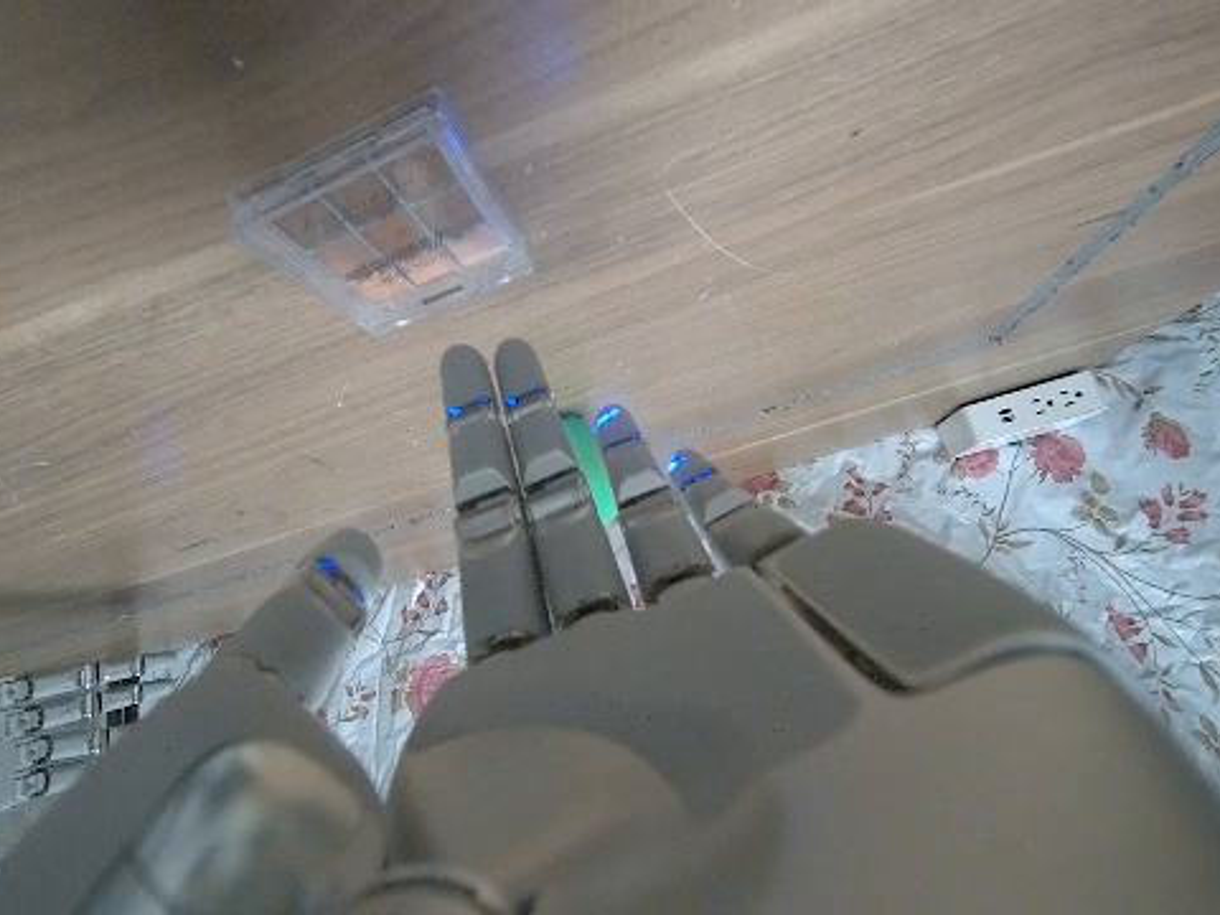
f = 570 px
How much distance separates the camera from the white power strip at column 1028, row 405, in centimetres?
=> 63.4 cm
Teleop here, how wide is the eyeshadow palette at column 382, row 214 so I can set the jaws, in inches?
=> 2.8 in
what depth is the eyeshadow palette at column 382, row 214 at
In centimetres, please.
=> 17.7 cm
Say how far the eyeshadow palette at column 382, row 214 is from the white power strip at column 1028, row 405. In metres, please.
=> 0.726 m
